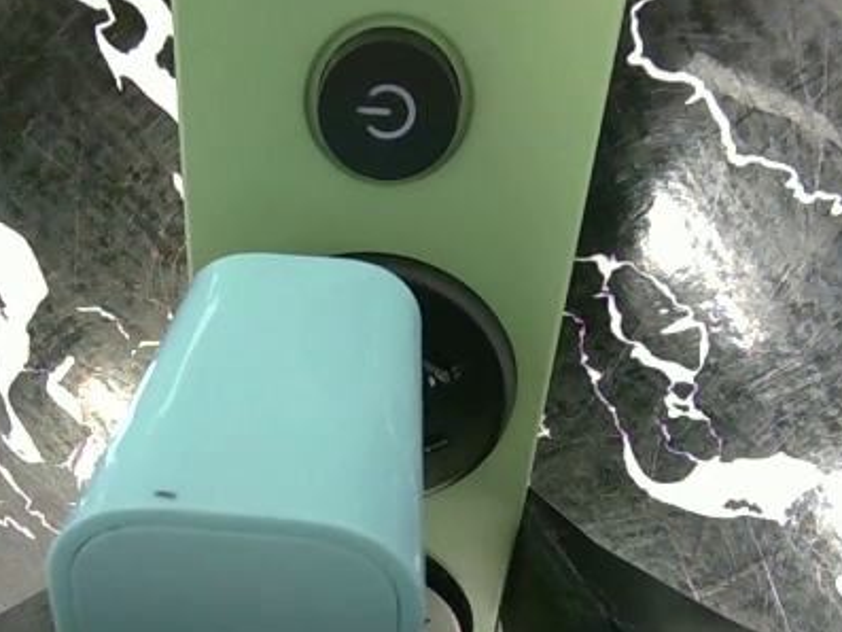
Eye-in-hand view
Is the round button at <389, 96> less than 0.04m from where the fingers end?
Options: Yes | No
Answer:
No
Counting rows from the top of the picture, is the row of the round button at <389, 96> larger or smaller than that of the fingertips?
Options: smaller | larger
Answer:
smaller
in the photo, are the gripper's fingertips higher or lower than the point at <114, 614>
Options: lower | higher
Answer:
higher
